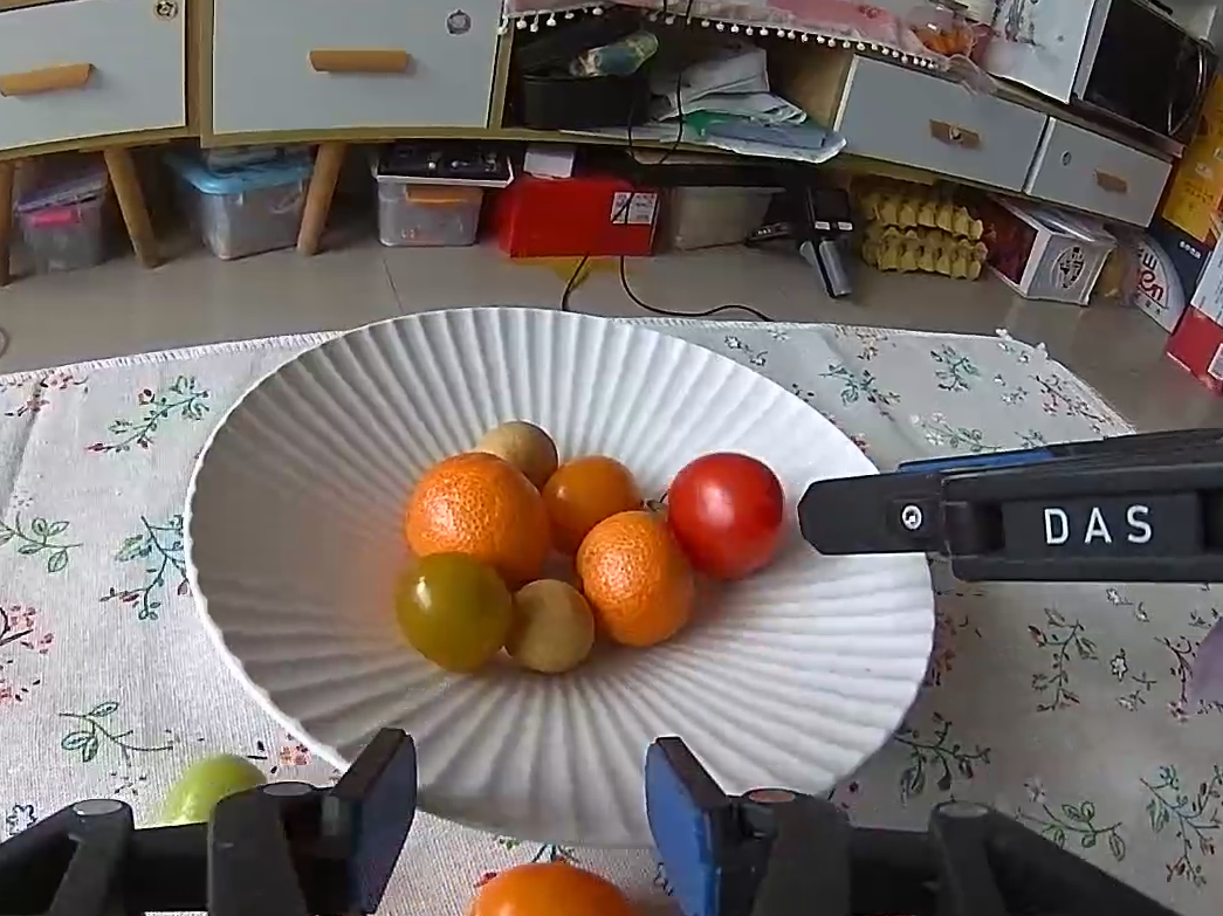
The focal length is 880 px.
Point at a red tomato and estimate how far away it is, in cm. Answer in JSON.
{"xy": [721, 501], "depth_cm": 23.6}
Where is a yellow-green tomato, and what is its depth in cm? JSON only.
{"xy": [454, 612], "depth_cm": 20.7}
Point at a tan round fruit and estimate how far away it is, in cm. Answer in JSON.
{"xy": [552, 628], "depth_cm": 22.3}
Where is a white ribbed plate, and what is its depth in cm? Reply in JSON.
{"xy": [799, 665], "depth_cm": 22.4}
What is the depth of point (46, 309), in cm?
95.7
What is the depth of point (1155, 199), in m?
1.405
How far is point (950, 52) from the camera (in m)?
1.176
